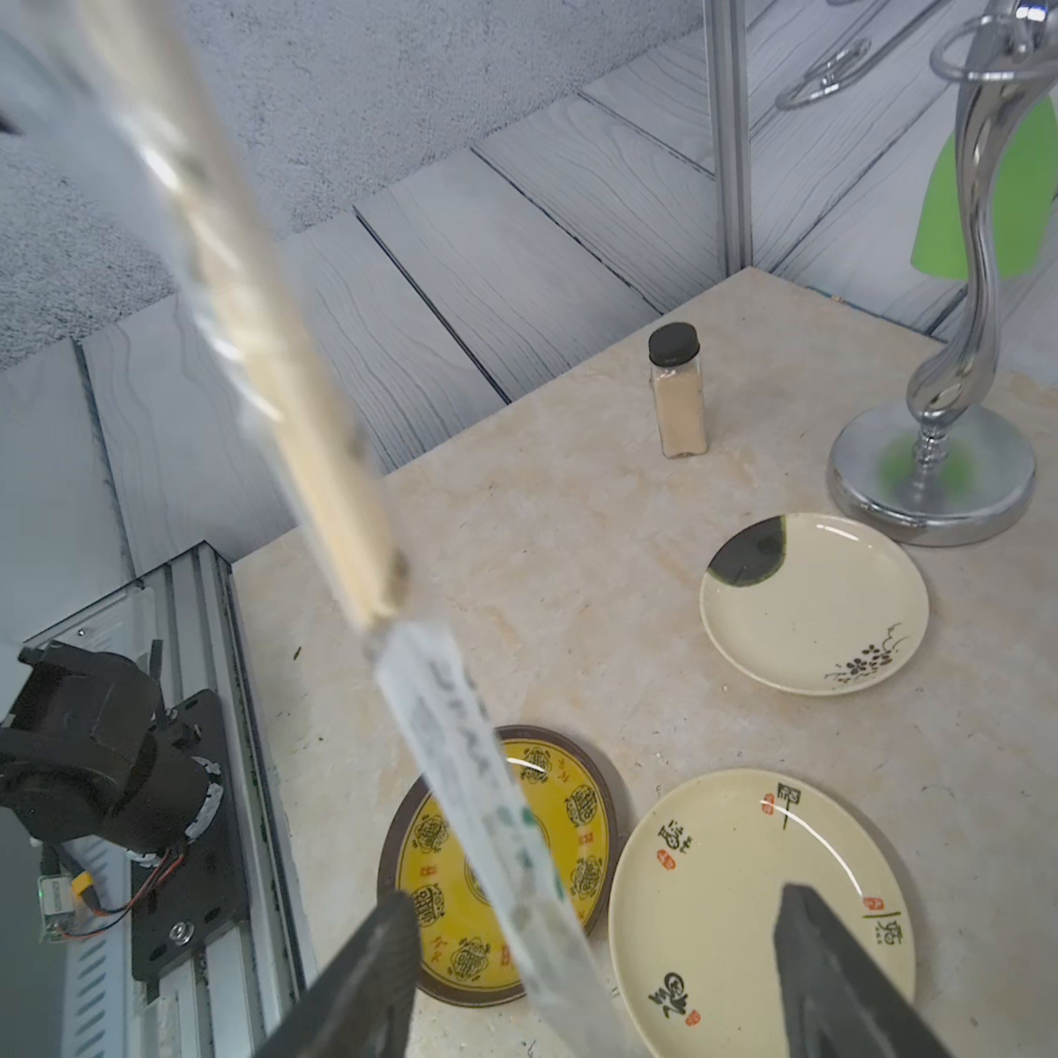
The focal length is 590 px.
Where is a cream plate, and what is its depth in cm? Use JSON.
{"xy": [815, 597], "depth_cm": 42.6}
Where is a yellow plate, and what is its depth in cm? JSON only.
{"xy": [467, 972], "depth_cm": 32.6}
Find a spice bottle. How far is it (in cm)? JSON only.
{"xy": [674, 343], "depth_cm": 49.0}
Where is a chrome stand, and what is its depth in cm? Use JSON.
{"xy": [932, 465], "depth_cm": 45.4}
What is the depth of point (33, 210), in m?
0.433
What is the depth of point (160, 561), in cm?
61.3
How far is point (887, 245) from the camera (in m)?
0.608
